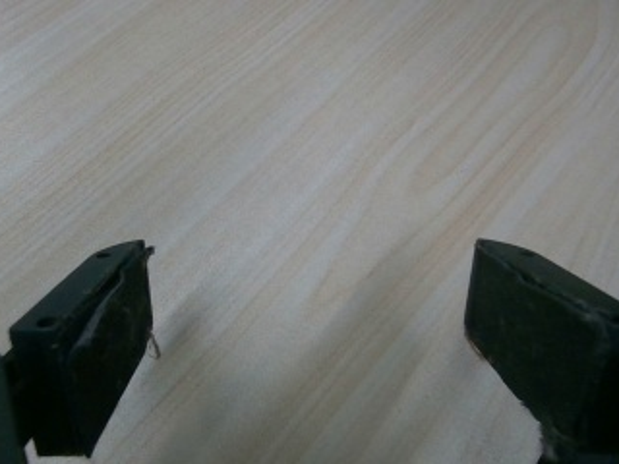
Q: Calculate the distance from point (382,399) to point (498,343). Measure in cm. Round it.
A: 4 centimetres
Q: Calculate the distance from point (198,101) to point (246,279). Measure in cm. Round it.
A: 7 centimetres
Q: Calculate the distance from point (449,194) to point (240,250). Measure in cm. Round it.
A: 7 centimetres
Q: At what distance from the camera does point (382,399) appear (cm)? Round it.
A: 11 centimetres
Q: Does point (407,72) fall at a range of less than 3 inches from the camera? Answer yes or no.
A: no
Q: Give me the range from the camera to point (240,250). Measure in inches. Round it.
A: 5 inches
